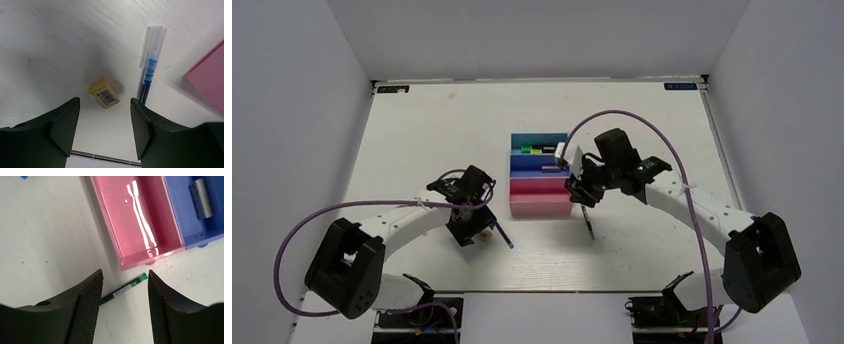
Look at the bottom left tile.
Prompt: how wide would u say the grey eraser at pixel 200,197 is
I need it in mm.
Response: 21 millimeters

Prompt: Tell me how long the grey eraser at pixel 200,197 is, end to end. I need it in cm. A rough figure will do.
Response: 5 centimeters

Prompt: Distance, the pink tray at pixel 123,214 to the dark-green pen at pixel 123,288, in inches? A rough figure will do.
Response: 4 inches

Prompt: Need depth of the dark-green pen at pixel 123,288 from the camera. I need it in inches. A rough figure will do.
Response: 10 inches

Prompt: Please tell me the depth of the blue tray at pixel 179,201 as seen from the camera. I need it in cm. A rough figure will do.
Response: 25 centimeters

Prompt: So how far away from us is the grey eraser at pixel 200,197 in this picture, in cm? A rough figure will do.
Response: 23 centimeters

